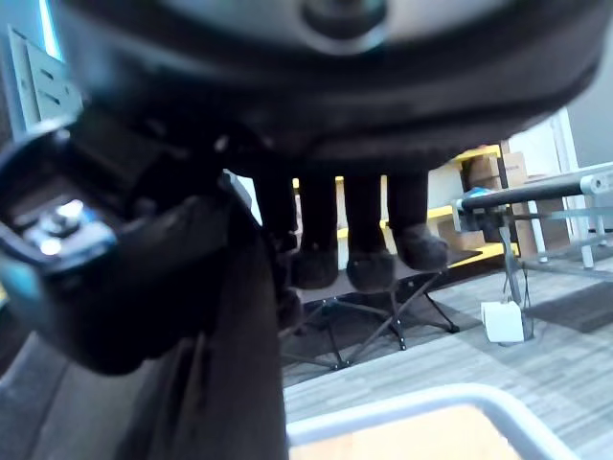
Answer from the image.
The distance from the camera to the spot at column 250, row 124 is 53 millimetres.
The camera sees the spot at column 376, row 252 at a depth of 110 millimetres.
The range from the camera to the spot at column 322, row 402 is 1227 millimetres.
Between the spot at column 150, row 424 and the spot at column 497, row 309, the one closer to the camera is the spot at column 150, row 424.
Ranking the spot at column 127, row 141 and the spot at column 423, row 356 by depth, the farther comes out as the spot at column 423, row 356.
